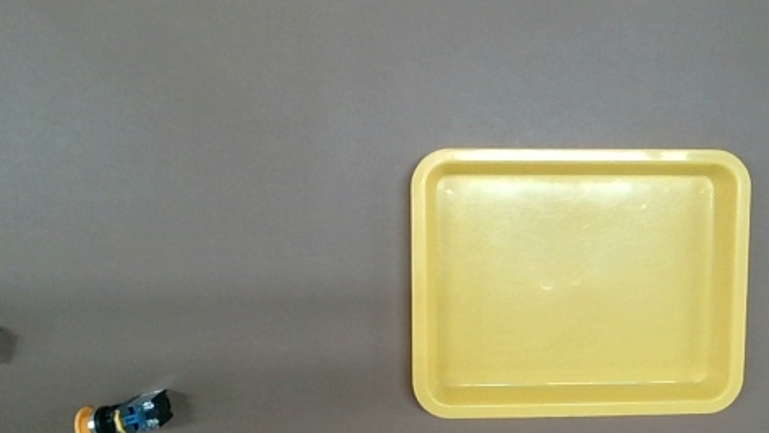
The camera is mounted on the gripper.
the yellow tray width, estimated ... 33.0 centimetres
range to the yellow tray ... 64.1 centimetres
